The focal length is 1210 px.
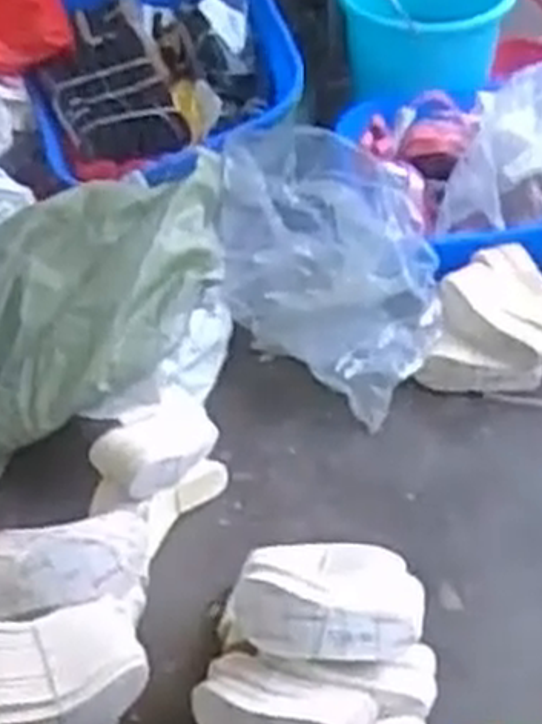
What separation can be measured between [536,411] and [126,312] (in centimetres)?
69.5

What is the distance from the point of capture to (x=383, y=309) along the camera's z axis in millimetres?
2084

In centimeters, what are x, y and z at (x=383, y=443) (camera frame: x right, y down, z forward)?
(17.9, 12.8, 200.7)

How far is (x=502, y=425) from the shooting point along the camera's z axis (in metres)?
2.03

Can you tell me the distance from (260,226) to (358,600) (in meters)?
0.83

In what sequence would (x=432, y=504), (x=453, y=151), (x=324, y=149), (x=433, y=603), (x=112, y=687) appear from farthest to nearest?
1. (x=453, y=151)
2. (x=324, y=149)
3. (x=432, y=504)
4. (x=433, y=603)
5. (x=112, y=687)

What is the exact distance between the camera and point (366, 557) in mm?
1684

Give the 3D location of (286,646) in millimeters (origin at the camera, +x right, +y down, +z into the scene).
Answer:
(16, 335, 1505)

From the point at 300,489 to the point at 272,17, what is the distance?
1084 millimetres

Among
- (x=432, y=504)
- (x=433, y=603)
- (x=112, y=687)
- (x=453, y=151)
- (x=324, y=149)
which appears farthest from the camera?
(x=453, y=151)

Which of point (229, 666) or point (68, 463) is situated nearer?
point (229, 666)

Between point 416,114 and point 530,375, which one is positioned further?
point 416,114

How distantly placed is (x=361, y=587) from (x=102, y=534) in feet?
1.14

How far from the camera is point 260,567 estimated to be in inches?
62.43

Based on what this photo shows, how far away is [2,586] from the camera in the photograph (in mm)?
1604

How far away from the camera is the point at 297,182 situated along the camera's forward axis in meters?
2.13

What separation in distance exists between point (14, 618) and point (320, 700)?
40.1cm

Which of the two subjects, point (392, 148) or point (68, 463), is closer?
point (68, 463)

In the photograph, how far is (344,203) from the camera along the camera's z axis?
2.09 meters

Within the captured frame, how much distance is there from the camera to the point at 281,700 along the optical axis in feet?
4.86

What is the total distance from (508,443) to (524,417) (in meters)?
0.06

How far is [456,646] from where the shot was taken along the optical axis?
5.522ft

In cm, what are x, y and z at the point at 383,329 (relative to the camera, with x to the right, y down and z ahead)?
(18.8, -5.7, 206.9)
